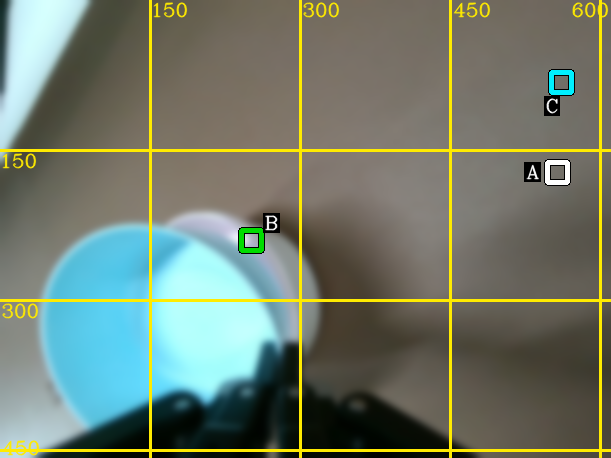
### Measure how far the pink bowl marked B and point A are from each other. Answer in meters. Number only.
0.150

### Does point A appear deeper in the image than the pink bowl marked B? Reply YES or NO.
NO.

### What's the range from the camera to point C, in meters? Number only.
0.162

